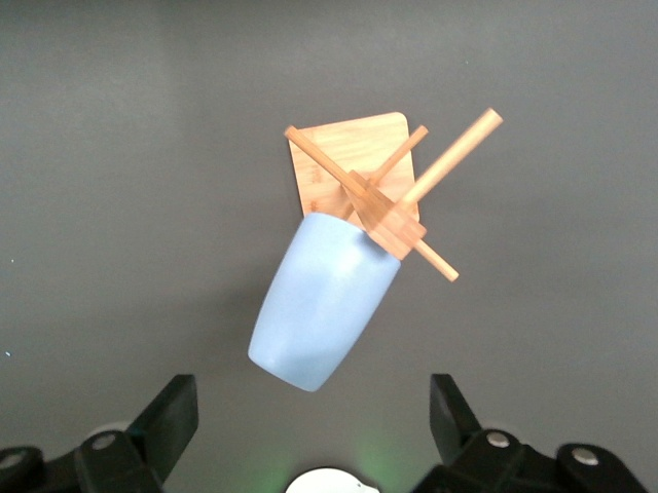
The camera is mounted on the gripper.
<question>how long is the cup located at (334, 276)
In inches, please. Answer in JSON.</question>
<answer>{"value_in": 4.2}</answer>
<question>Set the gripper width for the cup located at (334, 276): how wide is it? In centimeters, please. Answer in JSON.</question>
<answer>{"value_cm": 7.0}</answer>
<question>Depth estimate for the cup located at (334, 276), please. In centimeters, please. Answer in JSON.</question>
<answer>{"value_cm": 25.2}</answer>
